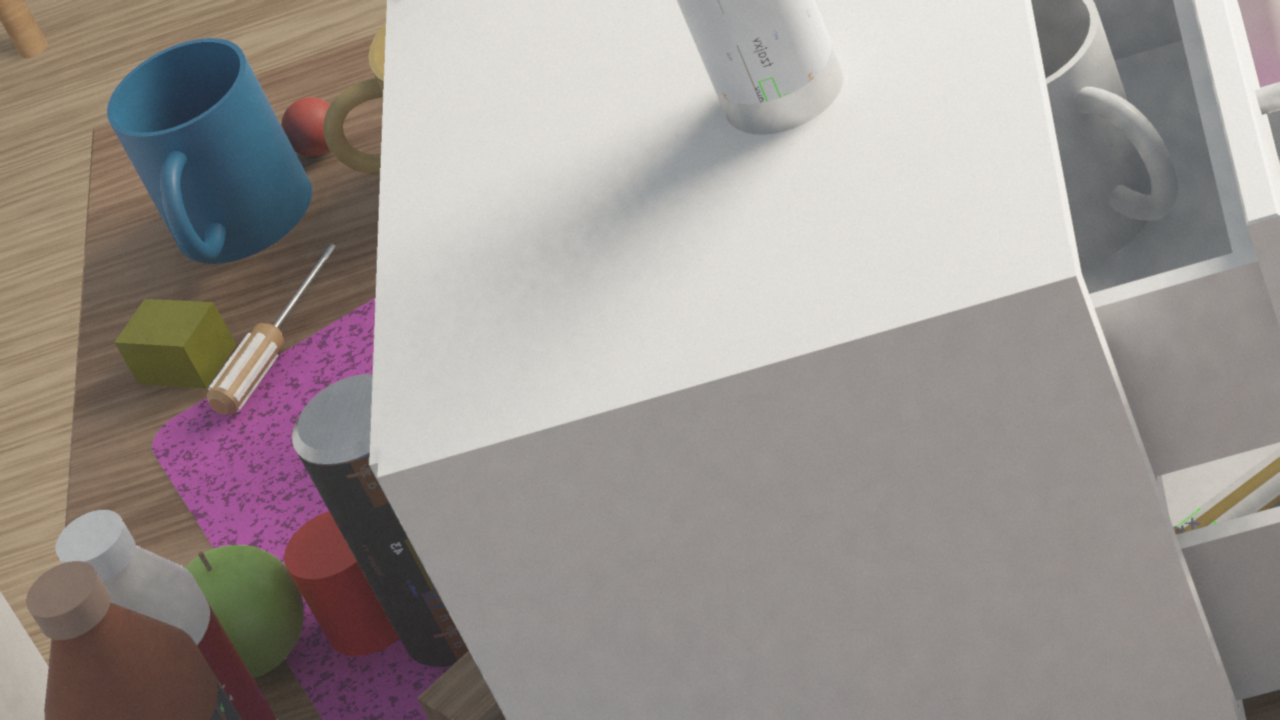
What's the depth of the spot at column 77, row 282 in this frame? Answer in feet.

10.7

What's the depth of the spot at column 235, row 345 in this frame? Answer in feet.

6.3

What's the depth of the block near column 175, row 343 in this frame? Answer in feet.

6.2

What's the depth of the mug near column 210, row 150 in this frame? Answer in feet.

6.3

What's the depth of the ball near column 306, row 126 in this frame? Answer in feet.

6.5

What's the depth of the screwdriver near column 254, row 357 in this frame? Answer in feet.

6.1

